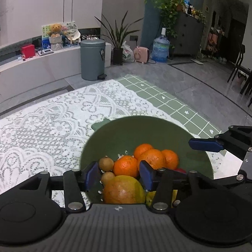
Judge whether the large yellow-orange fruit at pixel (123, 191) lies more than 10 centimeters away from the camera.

Yes.

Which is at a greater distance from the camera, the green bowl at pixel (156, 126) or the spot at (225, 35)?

The spot at (225, 35).

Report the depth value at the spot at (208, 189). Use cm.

6.6 centimeters.

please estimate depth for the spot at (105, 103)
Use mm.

421 millimeters.

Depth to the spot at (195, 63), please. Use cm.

263.3 centimeters.

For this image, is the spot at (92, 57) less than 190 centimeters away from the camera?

Yes.

